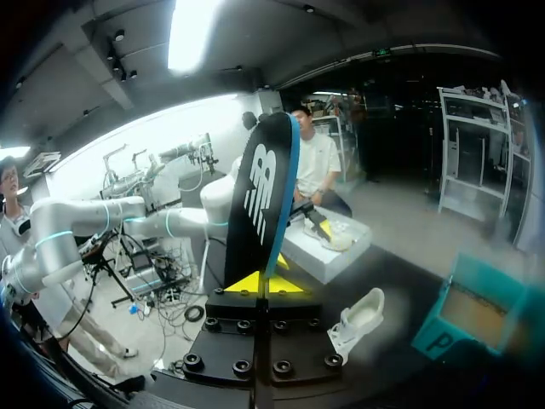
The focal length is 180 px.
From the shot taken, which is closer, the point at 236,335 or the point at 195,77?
the point at 236,335

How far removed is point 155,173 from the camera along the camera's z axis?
1.234 m

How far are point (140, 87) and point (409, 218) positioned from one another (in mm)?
5902

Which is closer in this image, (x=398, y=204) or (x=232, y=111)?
(x=398, y=204)

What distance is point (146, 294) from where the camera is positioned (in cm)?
151.6

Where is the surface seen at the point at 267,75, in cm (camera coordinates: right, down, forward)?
(3.0, -373.9, 415.3)

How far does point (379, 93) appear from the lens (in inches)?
113.62

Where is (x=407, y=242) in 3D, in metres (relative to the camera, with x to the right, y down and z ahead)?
(1.633, 0.416, 1.588)

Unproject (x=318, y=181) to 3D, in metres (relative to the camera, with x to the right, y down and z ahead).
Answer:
(0.446, -0.222, 1.517)

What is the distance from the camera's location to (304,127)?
1.373 meters

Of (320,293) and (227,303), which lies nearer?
(227,303)

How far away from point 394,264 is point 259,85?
211.58 inches

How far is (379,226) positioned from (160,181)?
4.380 m

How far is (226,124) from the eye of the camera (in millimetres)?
4333

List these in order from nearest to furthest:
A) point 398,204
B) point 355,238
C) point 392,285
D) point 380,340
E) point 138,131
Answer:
1. point 380,340
2. point 392,285
3. point 355,238
4. point 398,204
5. point 138,131

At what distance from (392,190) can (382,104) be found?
2.056 meters

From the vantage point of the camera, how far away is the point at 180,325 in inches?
47.49

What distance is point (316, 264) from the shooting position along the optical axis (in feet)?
1.895

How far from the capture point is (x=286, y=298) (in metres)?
0.079

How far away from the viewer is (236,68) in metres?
3.825

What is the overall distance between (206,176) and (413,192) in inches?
148.39

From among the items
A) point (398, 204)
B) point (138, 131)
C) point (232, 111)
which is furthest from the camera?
point (232, 111)

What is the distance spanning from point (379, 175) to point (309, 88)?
2879 millimetres
